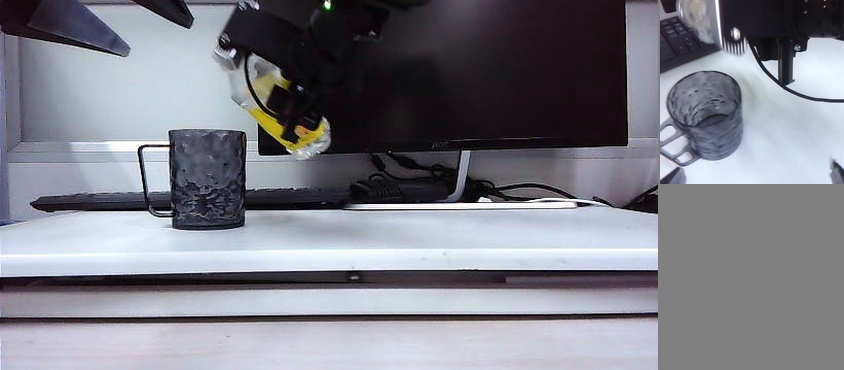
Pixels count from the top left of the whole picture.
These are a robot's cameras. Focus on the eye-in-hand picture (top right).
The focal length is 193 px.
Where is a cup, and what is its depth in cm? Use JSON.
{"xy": [705, 114], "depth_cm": 29.6}
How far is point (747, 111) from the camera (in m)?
0.319
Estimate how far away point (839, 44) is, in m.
0.450
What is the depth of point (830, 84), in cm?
36.9
